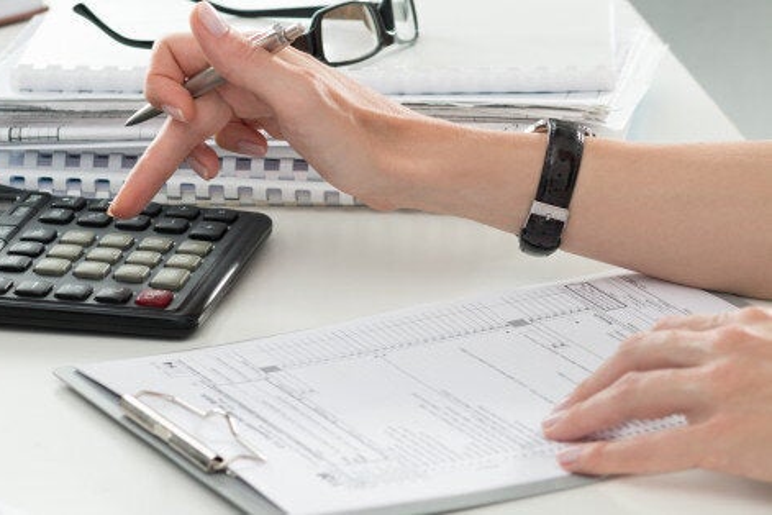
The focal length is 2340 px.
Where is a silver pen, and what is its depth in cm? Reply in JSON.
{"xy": [215, 79], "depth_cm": 97.1}
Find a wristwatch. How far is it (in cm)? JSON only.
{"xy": [553, 186], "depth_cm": 96.4}
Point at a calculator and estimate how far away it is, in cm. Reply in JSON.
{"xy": [7, 253], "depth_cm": 94.3}
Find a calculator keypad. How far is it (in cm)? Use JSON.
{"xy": [97, 253], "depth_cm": 93.7}
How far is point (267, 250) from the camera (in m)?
0.988
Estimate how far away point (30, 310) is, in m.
0.906
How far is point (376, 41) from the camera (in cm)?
107.6
